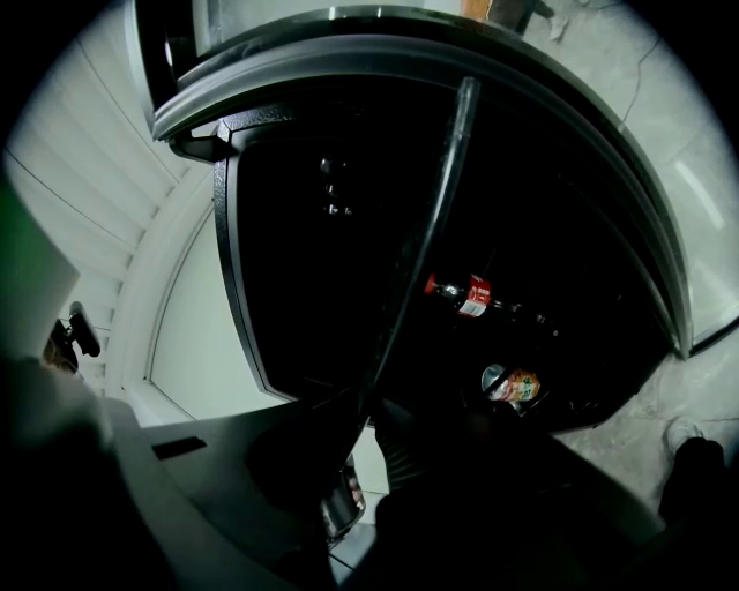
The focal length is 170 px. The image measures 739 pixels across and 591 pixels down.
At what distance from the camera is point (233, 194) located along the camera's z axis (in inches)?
4.19

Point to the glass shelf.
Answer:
[438,219]

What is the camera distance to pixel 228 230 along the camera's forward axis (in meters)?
0.117

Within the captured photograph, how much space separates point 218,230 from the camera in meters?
0.121

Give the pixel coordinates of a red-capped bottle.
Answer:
(469, 294)

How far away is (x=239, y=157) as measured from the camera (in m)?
0.091

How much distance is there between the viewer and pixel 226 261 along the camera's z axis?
133mm

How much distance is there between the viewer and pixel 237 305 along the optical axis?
169 millimetres

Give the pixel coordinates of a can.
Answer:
(514, 383)
